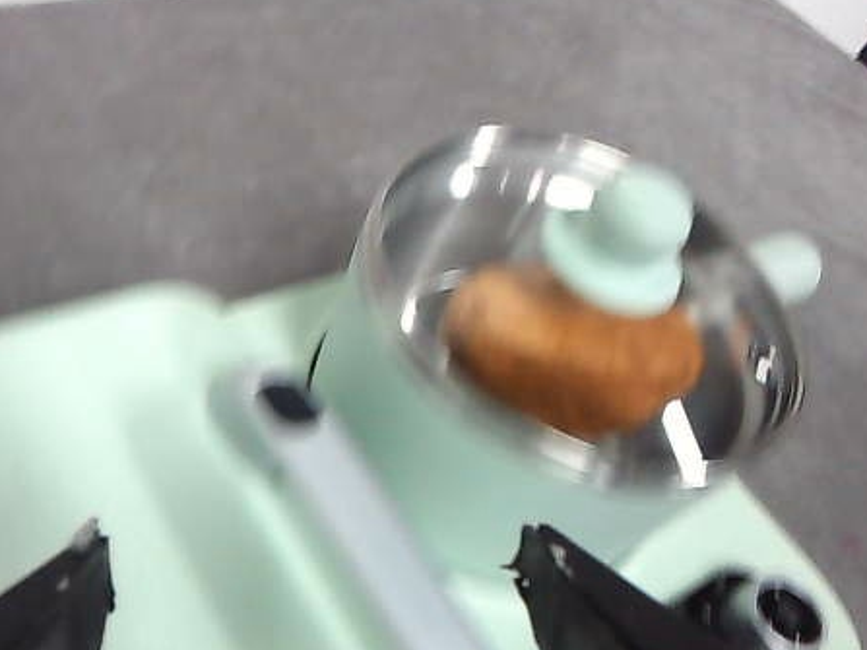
Q: From the image, estimate how long the lid at x=629, y=259 really is. No need to be exact. Tell me briefly.
A: Maybe 15cm.
Q: how far away is the lid at x=629, y=259 from the camera in this shot
No need to be exact. Tell me briefly.
A: 28cm.
